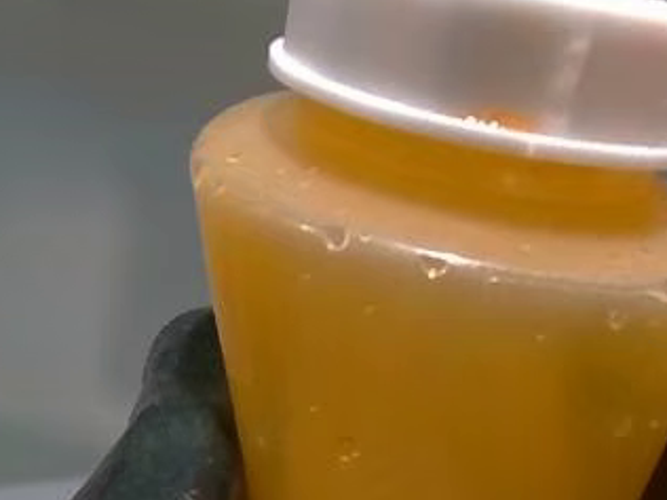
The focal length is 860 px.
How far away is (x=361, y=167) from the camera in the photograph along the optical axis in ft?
0.213

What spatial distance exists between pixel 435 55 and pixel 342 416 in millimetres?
27

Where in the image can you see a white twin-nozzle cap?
(501, 30)

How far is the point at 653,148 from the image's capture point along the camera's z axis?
64mm

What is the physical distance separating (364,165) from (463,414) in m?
0.020

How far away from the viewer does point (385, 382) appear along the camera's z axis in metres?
0.061

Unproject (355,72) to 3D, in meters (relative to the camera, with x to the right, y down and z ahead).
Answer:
(0.002, -0.013, 0.064)

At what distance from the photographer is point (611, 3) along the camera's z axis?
5.9cm

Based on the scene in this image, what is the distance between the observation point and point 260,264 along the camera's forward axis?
6.3 centimetres

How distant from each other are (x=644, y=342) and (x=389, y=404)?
0.062ft

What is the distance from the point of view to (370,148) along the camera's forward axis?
0.065 metres

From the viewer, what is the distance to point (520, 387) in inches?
2.34

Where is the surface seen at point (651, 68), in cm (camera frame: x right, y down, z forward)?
(2.3, -1.3, 6.1)

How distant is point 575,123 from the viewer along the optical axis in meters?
0.061
